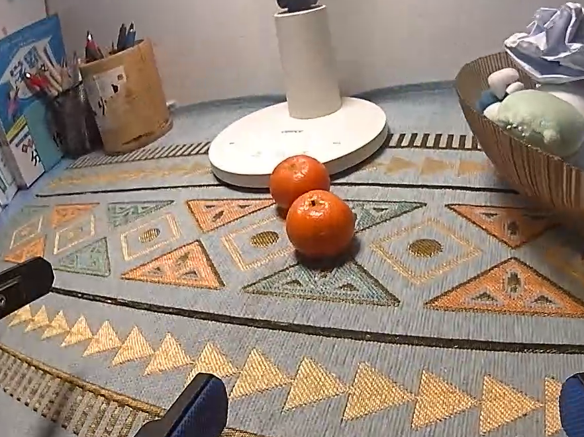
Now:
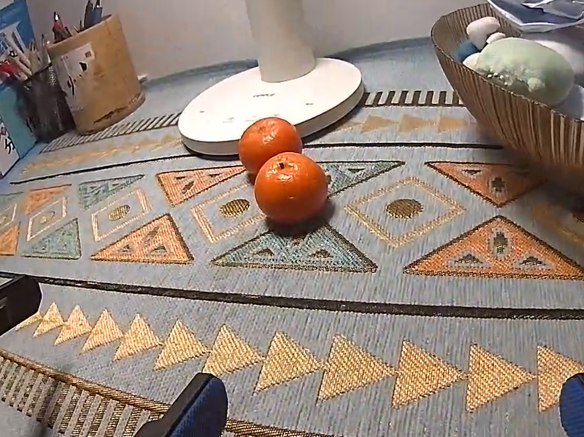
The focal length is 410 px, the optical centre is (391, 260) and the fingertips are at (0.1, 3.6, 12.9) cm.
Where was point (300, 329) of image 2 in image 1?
[327, 355]
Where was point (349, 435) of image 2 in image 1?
out of view
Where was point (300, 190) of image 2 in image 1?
[329, 226]
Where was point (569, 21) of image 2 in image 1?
[583, 74]
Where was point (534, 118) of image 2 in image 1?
[548, 169]
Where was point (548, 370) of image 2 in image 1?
[554, 399]
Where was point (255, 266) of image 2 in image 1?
[284, 296]
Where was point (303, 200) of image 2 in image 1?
[332, 236]
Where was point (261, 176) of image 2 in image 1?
[292, 212]
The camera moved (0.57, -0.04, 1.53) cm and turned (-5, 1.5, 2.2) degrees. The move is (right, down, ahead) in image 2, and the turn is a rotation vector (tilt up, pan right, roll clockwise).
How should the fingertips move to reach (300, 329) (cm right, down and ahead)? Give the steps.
Match in image 1: (327, 355)
Lens distortion: small
Corrected for the turn = (327, 355) rotated by (5, -1.5, -2.2) degrees = (320, 321)
Parallax in x = 320 - 300 = 20 px
Pixels from centre = 320 - 391 = -71 px
Depth = (focal length · move right - pixels from centre · move ahead) / parallax = (410 · 0.57 - (-71) · 1.53) / 20 = (233.7 - (-108.63)) / 20 = 342.33 / 20 = 17.1 cm
Right of the camera ≈ -3.9 cm
Down from the camera ≈ 3.0 cm
From the fingertips = (right, down, depth) - fingertips = (-3.9, 3.0, 17.1) - (0.1, 3.6, 12.9) = (-4.0, -0.6, 4.2) cm
Would the fingertips close on that exact spot? no
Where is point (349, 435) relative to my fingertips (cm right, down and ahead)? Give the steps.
Match in image 1: out of view, so can't triangulate
Estimated depth ≈ 13.3 cm
Right of the camera ≈ -1.4 cm
Down from the camera ≈ 6.1 cm
From the fingertips = (right, down, depth) - fingertips = (-1.4, 6.1, 13.3) - (0.1, 3.6, 12.9) = (-1.5, 2.5, 0.4) cm
Would the fingertips close on that exact spot? no
